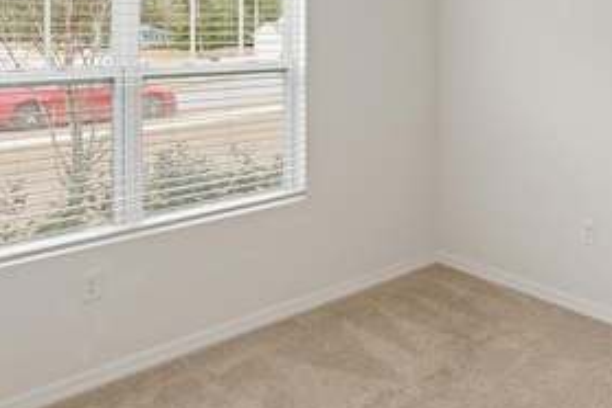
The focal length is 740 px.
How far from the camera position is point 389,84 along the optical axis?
167 inches

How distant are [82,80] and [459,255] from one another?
238cm

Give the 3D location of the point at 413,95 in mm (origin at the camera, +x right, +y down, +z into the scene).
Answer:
(642, -648, 4363)

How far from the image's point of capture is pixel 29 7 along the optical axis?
310 centimetres

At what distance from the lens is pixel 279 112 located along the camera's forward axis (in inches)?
155

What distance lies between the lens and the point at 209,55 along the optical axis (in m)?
3.64

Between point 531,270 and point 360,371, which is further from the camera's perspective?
point 531,270

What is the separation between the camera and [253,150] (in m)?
3.87

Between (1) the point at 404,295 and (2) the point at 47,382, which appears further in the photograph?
(1) the point at 404,295

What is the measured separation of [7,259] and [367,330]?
63.3 inches

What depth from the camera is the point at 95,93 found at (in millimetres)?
3347

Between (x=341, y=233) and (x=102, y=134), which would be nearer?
(x=102, y=134)

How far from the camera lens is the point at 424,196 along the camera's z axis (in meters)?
4.56

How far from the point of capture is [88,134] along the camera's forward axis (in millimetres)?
3371

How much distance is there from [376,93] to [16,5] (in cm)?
188

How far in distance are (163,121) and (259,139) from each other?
530 mm

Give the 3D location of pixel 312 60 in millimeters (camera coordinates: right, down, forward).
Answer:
(41, -756, 3900)

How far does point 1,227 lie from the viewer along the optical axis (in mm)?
3212

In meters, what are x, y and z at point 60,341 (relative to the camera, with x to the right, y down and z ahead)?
(-0.96, 0.53, 3.35)

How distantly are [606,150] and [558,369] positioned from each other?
43.5 inches

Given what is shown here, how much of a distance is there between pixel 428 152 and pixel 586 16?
4.51 feet
